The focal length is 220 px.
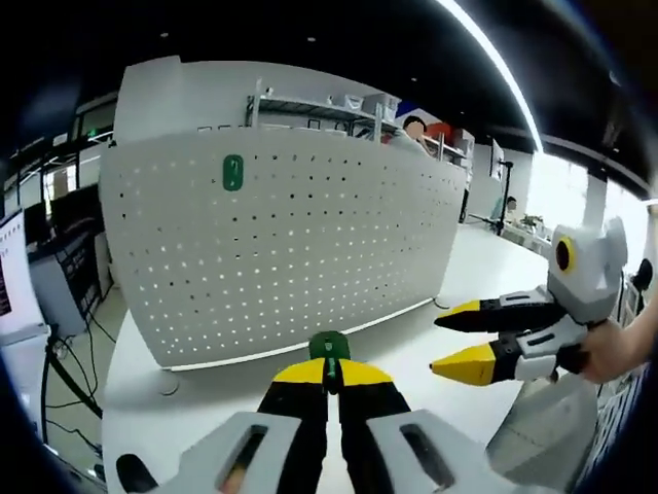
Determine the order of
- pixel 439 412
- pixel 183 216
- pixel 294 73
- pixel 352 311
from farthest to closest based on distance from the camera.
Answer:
1. pixel 294 73
2. pixel 352 311
3. pixel 439 412
4. pixel 183 216

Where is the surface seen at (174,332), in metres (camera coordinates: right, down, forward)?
(-0.247, 0.121, 0.265)

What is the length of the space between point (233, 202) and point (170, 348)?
0.27 meters

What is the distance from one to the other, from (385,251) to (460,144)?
16.411 feet

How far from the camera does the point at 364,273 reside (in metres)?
0.40

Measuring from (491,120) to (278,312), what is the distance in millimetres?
5101

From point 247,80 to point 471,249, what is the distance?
2981 mm

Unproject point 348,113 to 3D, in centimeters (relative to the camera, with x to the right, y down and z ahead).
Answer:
(22.3, -174.8, 224.0)

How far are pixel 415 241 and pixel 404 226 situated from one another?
5.7 cm

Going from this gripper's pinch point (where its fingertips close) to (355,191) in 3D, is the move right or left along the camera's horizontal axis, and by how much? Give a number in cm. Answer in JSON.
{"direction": "right", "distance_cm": 4.2}

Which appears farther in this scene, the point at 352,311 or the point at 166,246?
the point at 352,311

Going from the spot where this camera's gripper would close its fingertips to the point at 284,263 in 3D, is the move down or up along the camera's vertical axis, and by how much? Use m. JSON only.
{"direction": "up", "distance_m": 0.040}

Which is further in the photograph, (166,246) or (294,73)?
(294,73)

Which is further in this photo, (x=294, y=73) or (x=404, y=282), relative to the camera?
(x=294, y=73)

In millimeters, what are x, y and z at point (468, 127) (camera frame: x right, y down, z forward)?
(3142, -2937, 3522)

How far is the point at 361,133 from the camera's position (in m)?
2.92

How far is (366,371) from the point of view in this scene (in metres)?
0.09

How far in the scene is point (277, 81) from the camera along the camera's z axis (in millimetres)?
2074

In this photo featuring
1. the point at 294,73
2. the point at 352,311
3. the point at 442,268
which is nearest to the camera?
the point at 352,311

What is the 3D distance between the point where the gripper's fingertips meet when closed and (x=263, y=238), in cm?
19.8

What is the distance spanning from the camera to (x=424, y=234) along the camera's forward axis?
44.4cm

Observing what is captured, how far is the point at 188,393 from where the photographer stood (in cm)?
25.2

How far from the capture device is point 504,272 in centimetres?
80.3

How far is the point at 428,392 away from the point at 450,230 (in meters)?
0.39

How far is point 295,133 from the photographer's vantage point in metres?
0.25

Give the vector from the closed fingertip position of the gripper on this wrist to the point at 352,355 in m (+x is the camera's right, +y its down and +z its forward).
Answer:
(0.046, 0.140, 0.265)

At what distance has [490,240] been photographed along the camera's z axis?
1.34 m
